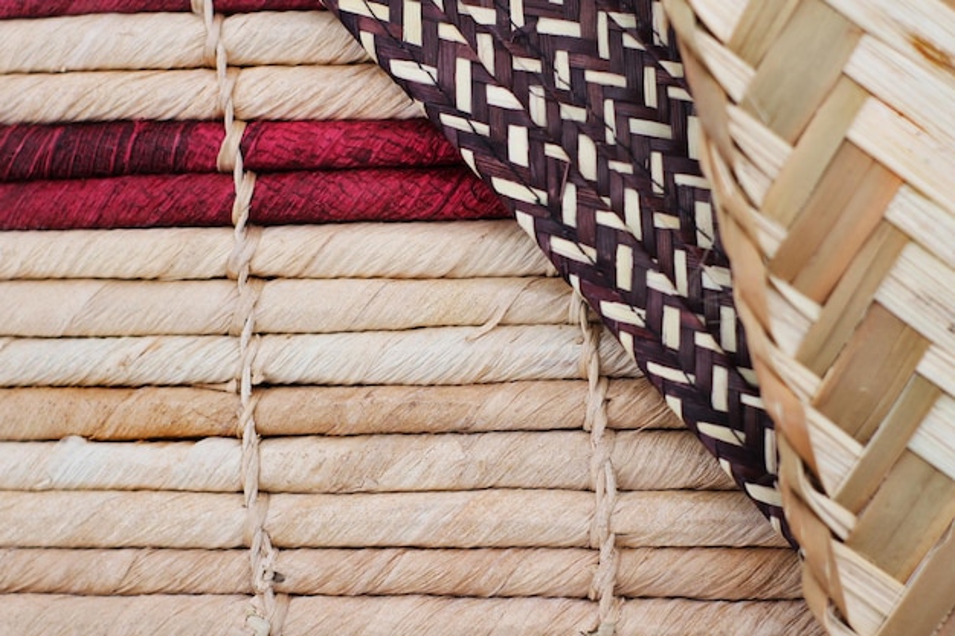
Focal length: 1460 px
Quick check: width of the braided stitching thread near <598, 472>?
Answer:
0.3 centimetres
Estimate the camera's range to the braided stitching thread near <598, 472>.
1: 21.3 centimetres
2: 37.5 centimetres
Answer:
1
